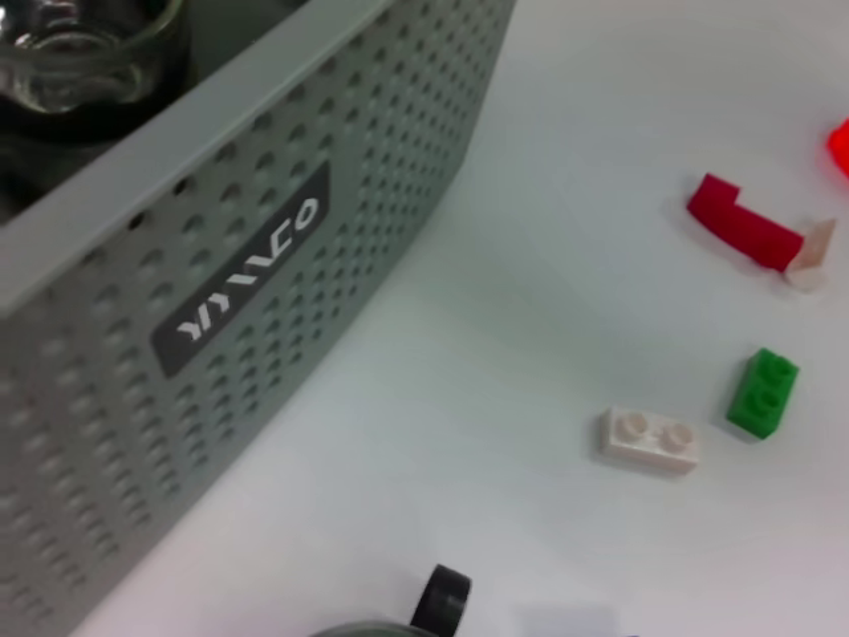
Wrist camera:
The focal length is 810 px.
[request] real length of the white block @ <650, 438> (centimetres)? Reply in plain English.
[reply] Somewhere around 3.3 cm.
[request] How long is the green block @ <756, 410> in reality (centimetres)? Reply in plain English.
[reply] I'd guess 3.1 cm.
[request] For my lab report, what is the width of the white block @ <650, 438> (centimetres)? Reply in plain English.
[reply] Best guess: 1.7 cm.
